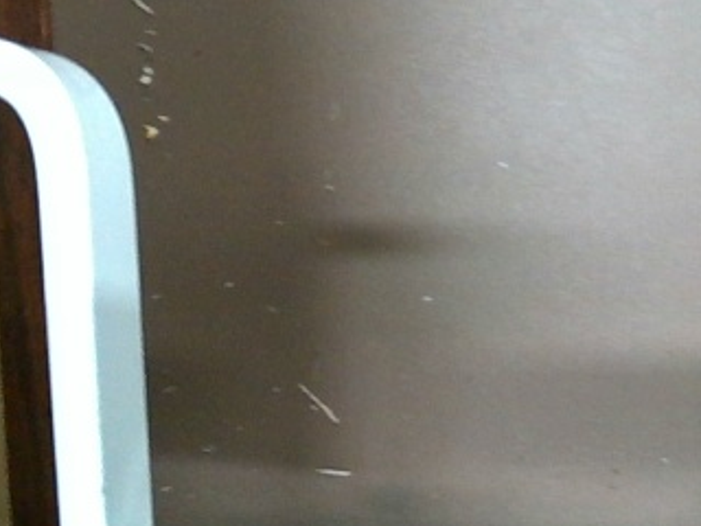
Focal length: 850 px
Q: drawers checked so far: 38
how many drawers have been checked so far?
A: 38 drawers have been checked so far.
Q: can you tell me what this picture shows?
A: a close-up of a scuffed brownish-grey surface, with a curved white piece and a strip of dark reddish-brown along the left side.
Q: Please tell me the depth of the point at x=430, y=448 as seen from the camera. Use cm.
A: 26.1 centimeters
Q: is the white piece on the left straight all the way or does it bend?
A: it bends in a rounded corner near the top.
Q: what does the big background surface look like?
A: dull brownish grey with scuffs and specks
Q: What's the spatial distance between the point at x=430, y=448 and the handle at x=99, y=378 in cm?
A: 16.0 centimeters
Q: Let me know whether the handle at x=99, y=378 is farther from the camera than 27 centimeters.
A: No
